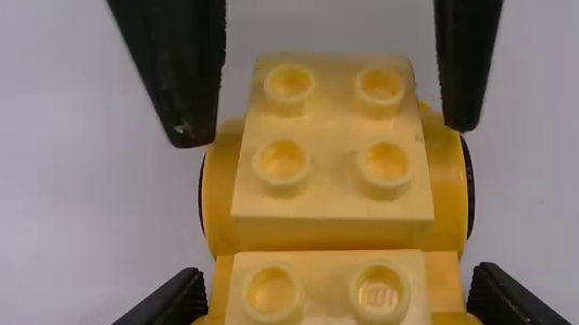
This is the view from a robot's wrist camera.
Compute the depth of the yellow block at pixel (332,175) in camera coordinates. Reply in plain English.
Looks like 7.0cm.
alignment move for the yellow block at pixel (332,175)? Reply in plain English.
The offset is 0.1cm to the left and 3.6cm up.
